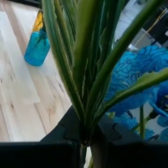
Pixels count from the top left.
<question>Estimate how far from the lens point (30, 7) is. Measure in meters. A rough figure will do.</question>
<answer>0.69 meters</answer>
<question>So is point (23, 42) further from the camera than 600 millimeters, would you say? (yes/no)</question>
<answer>no</answer>
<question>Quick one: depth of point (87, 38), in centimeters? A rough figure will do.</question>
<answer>7 centimeters</answer>
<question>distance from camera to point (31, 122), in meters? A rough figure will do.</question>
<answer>0.33 meters</answer>
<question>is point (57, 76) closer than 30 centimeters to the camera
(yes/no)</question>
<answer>no</answer>
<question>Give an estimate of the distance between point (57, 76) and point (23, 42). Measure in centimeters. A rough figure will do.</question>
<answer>17 centimeters</answer>
